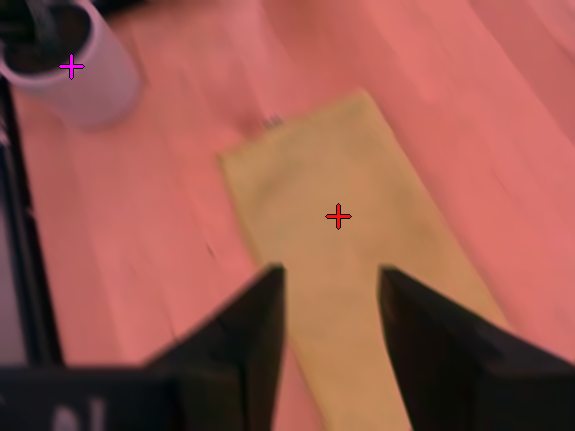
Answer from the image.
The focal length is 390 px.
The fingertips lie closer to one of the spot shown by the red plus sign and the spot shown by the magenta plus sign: the spot shown by the red plus sign.
